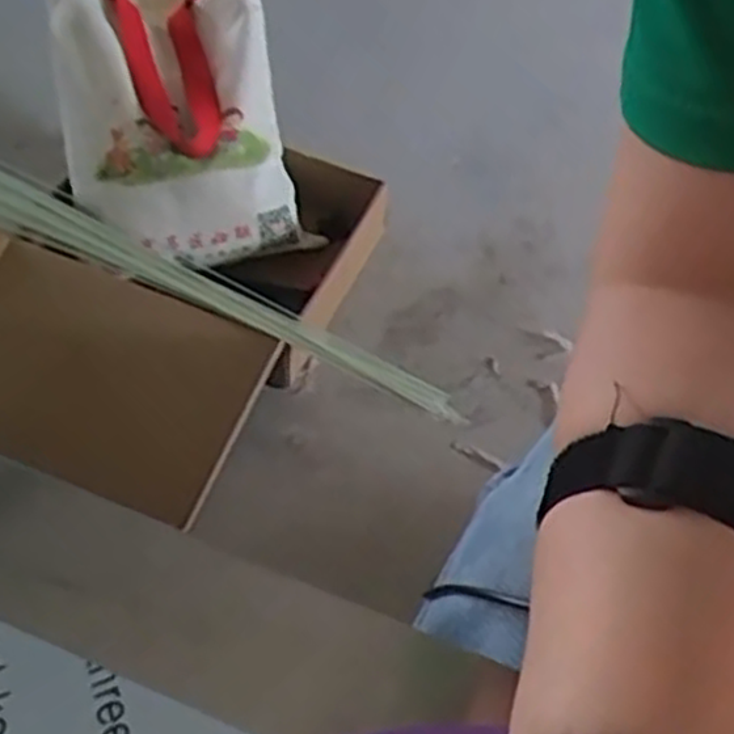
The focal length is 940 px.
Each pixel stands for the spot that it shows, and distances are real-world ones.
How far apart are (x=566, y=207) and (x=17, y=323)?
63.0cm

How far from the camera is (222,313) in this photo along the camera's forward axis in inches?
37.46

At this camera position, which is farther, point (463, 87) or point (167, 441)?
point (463, 87)

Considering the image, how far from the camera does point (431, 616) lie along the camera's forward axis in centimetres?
41.1

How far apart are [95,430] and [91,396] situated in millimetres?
45

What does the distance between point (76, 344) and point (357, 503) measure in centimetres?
30.4

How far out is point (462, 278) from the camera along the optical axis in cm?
109.0

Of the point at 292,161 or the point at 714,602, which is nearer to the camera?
the point at 714,602

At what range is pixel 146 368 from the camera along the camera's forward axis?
3.168 feet

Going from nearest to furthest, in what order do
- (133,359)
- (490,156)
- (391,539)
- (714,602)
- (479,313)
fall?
(714,602) < (391,539) < (133,359) < (479,313) < (490,156)

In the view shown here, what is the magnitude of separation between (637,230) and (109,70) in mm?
910

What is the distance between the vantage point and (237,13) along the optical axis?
1.063 metres

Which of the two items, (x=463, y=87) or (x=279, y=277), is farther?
(x=463, y=87)

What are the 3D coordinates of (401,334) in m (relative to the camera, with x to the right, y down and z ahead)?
(0.038, -0.035, 1.026)

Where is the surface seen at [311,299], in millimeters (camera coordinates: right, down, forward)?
(-56, -69, 963)

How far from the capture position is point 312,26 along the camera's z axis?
1.161 meters

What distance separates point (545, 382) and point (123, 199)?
466 millimetres

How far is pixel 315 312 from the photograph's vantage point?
3.257 ft

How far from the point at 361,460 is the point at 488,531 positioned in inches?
21.69

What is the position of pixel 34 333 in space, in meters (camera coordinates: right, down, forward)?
(-0.299, -0.030, 0.861)

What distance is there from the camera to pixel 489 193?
47.27 inches

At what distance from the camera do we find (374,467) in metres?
0.913

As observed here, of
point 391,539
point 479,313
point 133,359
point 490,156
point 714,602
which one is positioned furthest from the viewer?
point 490,156
